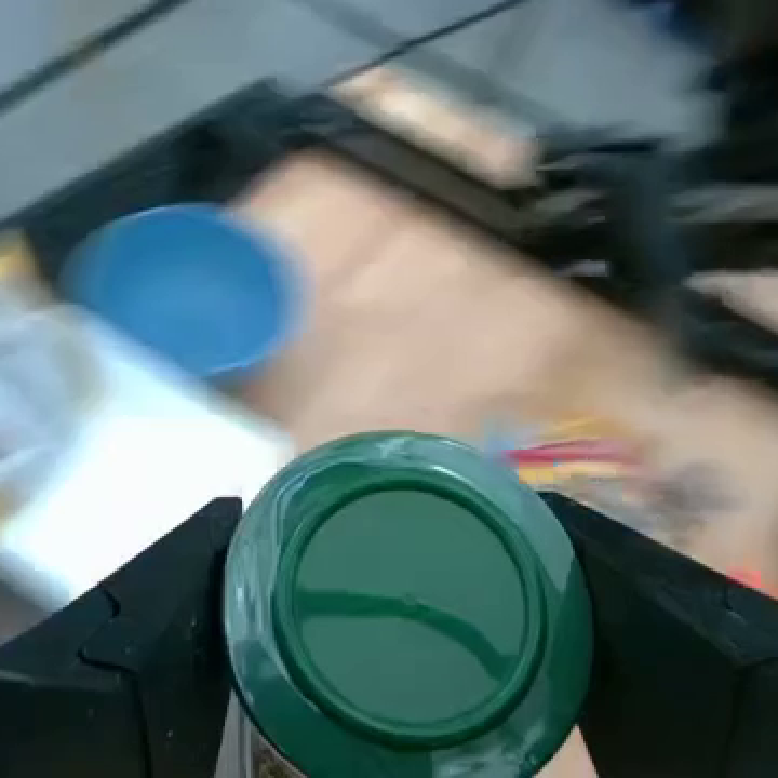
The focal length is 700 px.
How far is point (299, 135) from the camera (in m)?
0.676
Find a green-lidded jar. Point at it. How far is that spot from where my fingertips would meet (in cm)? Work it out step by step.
Where the fingertips would meet: at (381, 518), depth ≈ 11.0 cm
Green-lidded jar: at (403, 593), depth ≈ 8.0 cm
Forward = object depth - fingertip depth = 8.0 - 11.0 = -3.0 cm
Right of the fingertips ≈ 0.0 cm
Down from the fingertips ≈ 0.3 cm
Distance = sqrt(forward^2 + right^2 + down^2) = sqrt((-3.0)^2 + 0.0^2 + 0.3^2) = 3.0 cm
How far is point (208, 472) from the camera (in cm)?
39.5
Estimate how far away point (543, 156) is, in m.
0.250
